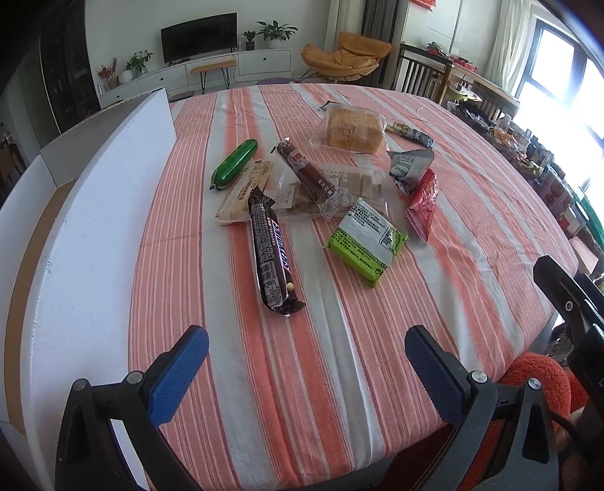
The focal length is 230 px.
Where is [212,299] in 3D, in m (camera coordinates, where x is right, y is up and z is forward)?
(-0.073, -0.032, 0.171)

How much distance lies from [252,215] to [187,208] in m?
0.092

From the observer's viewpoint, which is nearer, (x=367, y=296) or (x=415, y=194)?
(x=367, y=296)

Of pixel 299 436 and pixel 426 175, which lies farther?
pixel 426 175

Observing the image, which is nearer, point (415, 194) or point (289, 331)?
point (289, 331)

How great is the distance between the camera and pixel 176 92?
1818 millimetres

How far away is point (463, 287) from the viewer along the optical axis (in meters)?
0.191

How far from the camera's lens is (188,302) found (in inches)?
6.60

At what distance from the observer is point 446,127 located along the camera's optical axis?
440mm

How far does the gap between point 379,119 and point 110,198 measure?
13.11 inches

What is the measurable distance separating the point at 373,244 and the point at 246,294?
0.109 metres

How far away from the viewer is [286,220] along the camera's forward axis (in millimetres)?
220

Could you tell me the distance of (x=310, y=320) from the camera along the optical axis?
16.8 centimetres

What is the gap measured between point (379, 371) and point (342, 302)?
0.061 m

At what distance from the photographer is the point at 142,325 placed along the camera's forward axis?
152 mm

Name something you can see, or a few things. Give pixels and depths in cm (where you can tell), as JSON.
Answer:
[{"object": "bread", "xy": [353, 130], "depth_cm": 25.8}, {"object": "tabletop", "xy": [339, 377], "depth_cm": 14.6}, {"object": "green sausage-shaped snack", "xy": [233, 163], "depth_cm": 23.9}, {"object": "white box", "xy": [83, 245]}]

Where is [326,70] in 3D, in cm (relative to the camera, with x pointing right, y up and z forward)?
(18.4, 160.0, 148.0)

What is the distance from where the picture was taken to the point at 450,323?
170 mm
